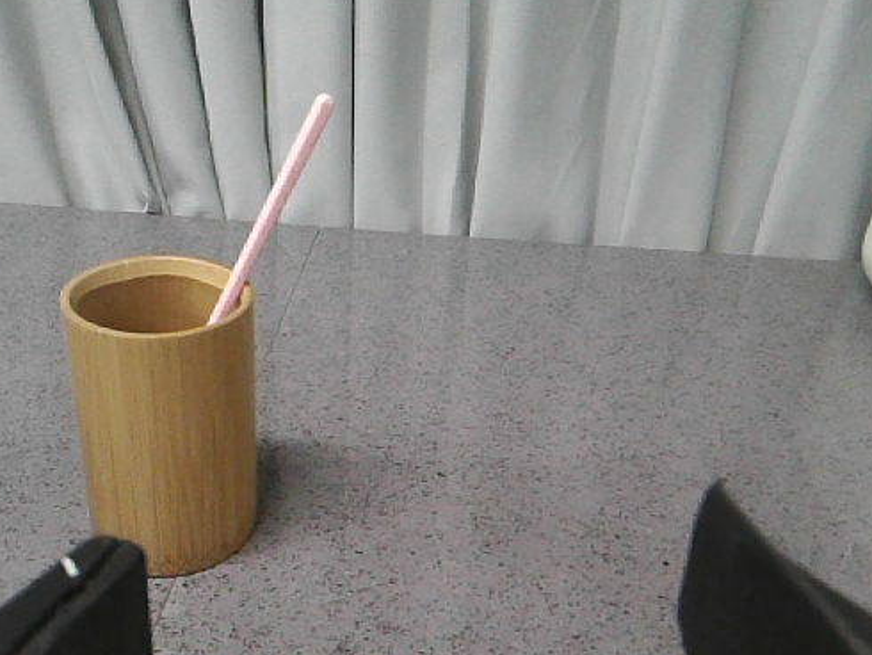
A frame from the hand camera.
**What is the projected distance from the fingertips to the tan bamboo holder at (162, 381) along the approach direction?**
Something like 24.0 centimetres.

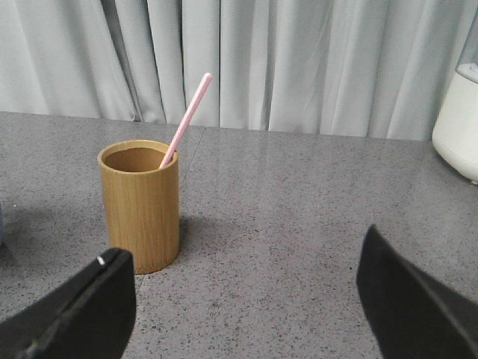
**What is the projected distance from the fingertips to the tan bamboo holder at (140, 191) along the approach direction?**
Something like 23.8 centimetres.

